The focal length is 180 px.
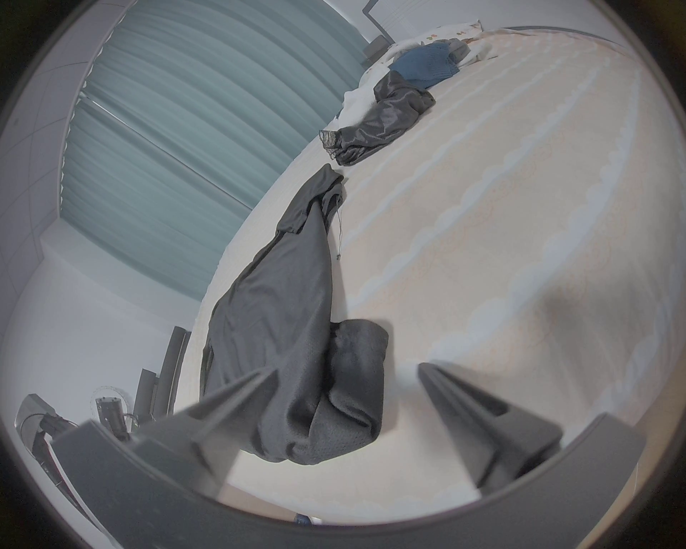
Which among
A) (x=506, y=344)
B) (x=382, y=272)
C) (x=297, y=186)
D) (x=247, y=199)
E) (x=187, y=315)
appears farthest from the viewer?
(x=187, y=315)

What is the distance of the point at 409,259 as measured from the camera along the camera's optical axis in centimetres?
13.7

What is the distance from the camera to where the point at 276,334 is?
0.21 meters

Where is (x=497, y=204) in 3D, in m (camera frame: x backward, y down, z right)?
(-0.101, -0.049, 0.108)

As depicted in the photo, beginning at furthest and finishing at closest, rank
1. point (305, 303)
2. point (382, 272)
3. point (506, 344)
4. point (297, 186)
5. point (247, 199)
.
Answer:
1. point (247, 199)
2. point (297, 186)
3. point (305, 303)
4. point (382, 272)
5. point (506, 344)

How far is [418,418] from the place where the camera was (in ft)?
0.27

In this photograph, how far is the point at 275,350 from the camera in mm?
193

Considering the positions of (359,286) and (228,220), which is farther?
(228,220)

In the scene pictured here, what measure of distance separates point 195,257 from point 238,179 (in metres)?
1.06

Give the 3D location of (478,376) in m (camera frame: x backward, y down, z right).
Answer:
(-0.072, 0.050, 0.068)

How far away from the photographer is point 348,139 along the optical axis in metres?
0.28

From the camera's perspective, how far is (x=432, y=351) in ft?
0.31

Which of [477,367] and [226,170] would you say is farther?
[226,170]

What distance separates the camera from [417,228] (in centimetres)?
14.5

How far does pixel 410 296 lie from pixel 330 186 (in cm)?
23.1

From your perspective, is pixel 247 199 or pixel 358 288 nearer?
pixel 358 288

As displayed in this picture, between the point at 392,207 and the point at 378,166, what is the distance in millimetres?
107

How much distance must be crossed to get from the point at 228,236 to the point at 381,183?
192.9 centimetres

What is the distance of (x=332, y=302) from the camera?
17.5cm

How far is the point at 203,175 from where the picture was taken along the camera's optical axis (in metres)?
1.24

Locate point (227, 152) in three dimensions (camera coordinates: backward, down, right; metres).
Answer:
(-1.180, -0.992, -0.938)

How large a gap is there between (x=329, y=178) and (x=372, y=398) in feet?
0.98

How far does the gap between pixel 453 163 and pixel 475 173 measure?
32mm
